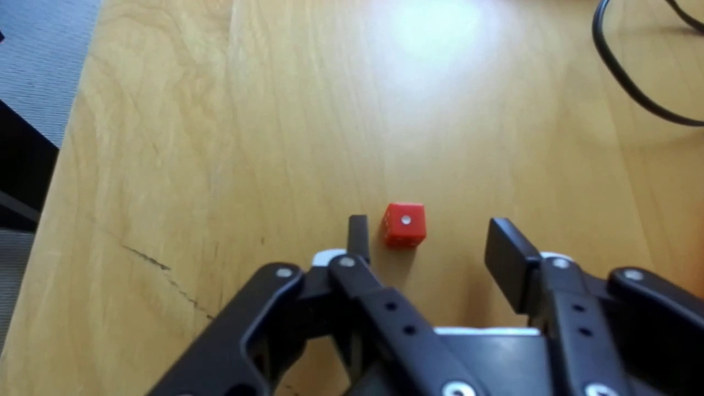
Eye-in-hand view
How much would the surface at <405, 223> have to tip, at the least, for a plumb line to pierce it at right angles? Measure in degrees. Approx. 4°.
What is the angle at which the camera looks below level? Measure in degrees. Approx. 68°.
